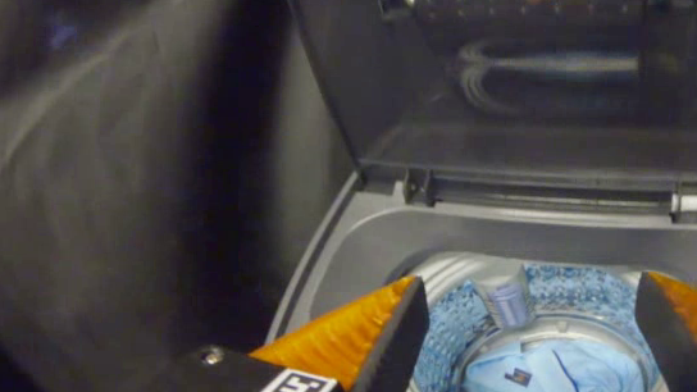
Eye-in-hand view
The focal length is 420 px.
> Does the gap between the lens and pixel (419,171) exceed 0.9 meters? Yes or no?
no
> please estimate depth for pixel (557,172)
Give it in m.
roughly 0.282 meters
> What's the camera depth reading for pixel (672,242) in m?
roughly 0.226 meters
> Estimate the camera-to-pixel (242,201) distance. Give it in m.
roughly 0.473 meters
